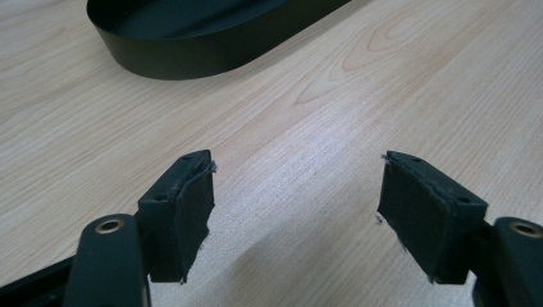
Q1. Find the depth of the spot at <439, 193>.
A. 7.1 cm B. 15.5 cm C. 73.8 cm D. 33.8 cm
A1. A. 7.1 cm

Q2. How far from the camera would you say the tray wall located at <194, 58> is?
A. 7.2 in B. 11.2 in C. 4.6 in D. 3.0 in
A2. A. 7.2 in

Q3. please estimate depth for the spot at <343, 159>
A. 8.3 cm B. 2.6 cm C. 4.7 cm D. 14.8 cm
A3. D. 14.8 cm

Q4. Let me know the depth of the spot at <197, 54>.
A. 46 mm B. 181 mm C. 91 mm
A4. B. 181 mm

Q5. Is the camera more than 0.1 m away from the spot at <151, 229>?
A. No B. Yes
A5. A. No

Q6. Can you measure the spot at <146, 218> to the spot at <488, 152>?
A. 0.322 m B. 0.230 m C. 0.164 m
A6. C. 0.164 m

